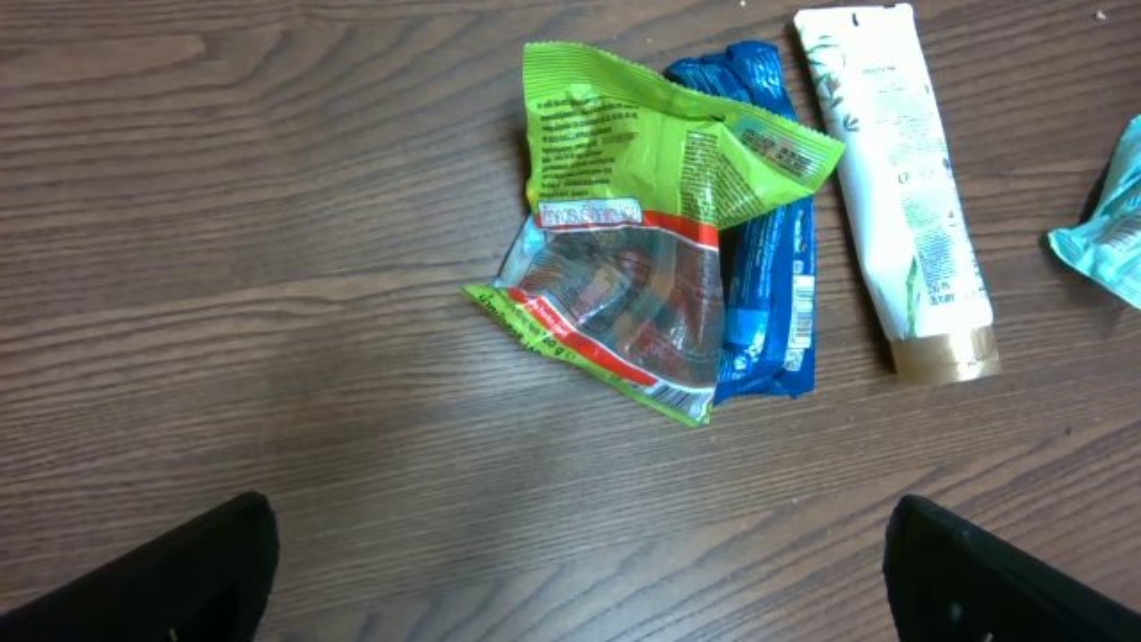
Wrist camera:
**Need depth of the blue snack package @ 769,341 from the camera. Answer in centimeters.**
28.4 cm

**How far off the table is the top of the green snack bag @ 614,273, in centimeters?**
7.2 cm

